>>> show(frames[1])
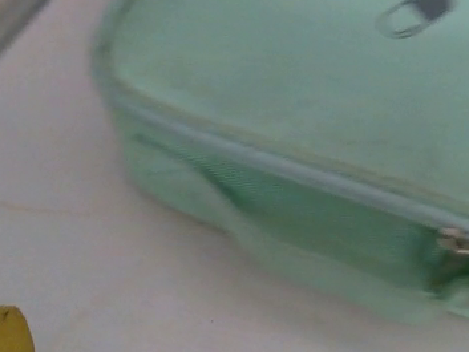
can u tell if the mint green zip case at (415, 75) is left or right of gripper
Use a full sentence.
With respect to the fingers, the mint green zip case at (415, 75) is located on the right.

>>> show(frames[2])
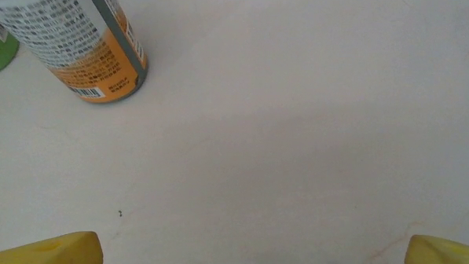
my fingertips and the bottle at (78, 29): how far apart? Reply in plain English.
Straight-line range from the fingertips to the bottle at (78, 29): 12.8 centimetres.

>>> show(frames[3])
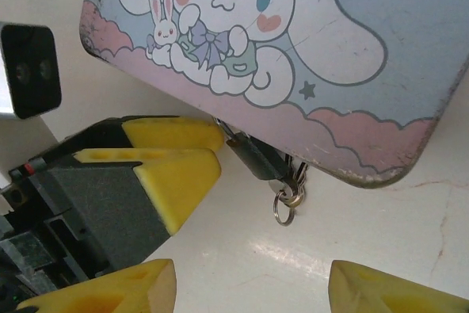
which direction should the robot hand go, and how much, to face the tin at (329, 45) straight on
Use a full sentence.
Pointing the fingers straight at the tin at (329, 45) calls for a shift of 2.3 centimetres right and 6.2 centimetres up.

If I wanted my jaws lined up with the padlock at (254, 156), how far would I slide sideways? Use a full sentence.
The lateral move that lines the hand up with the padlock at (254, 156) is 0.1 centimetres right.

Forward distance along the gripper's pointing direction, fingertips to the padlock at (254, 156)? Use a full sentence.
The approach-axis offset between the TCP and the padlock at (254, 156) is 8.1 centimetres.

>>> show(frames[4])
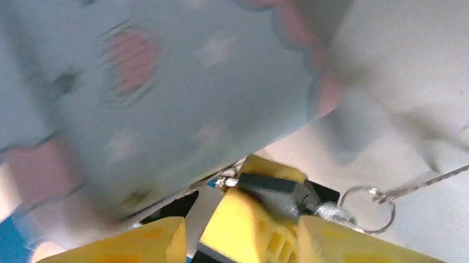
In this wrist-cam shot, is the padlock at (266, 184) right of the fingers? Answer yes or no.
Yes.

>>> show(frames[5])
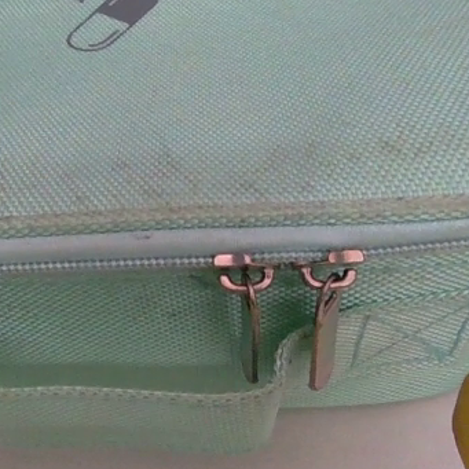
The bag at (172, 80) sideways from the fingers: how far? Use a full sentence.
The side offset from the fingertips to the bag at (172, 80) works out to 0.2 centimetres left.

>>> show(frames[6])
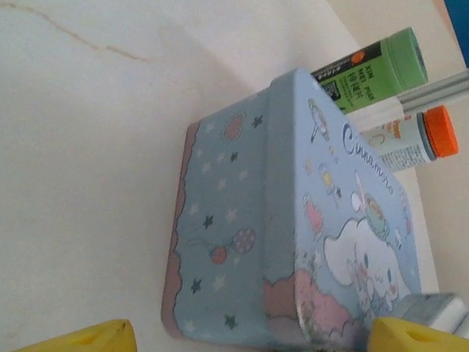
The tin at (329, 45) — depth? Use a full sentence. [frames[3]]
The range from the camera to the tin at (329, 45) is 9.5 centimetres.

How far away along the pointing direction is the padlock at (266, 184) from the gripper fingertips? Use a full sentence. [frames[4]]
Along the gripper's pointing direction, the padlock at (266, 184) lies ahead of the fingertips by 4.4 centimetres.

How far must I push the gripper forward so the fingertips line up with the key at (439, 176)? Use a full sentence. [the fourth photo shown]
The forward offset of the key at (439, 176) from the gripper's fingertips along the gripper's pointing direction is 5.0 centimetres.

